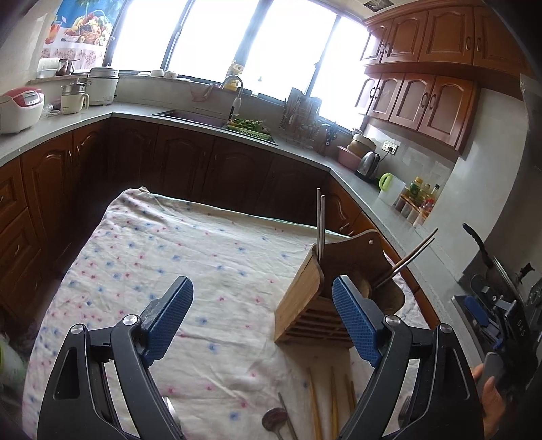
The camera sees point (332, 254) at a depth of 0.25 m.
The distance from point (332, 254) to point (172, 256) is 0.26 m.
Between point (149, 181) and point (222, 380), the object deeper in the scene is point (149, 181).
Out of point (313, 82) and point (172, 256), the one further from the camera is point (313, 82).
The estimated distance from point (160, 268) to point (149, 181) is 1.10 m.
Relative to the camera, point (160, 268) sits at a depth of 0.31 m.
